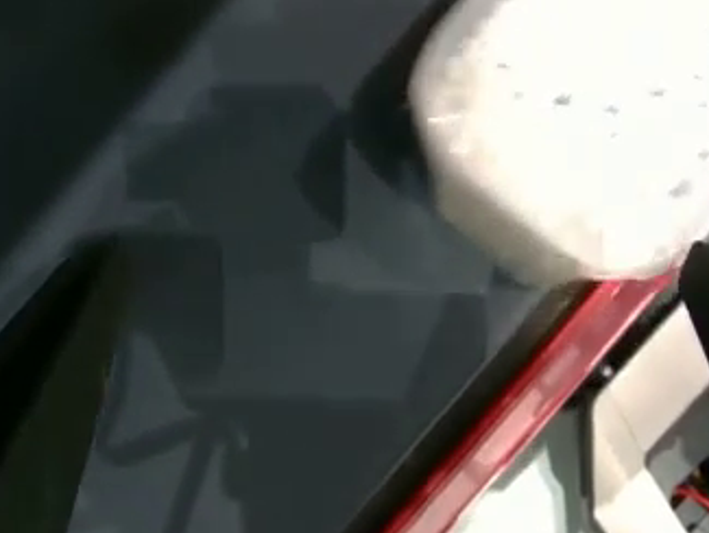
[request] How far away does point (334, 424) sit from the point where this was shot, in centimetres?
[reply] 21 centimetres
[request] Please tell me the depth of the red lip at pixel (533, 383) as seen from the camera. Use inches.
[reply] 8 inches
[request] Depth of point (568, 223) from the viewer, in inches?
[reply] 5 inches
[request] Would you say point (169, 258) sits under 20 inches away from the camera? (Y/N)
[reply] Y
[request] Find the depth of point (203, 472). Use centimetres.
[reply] 21 centimetres
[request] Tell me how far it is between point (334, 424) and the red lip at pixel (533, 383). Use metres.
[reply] 0.06 metres
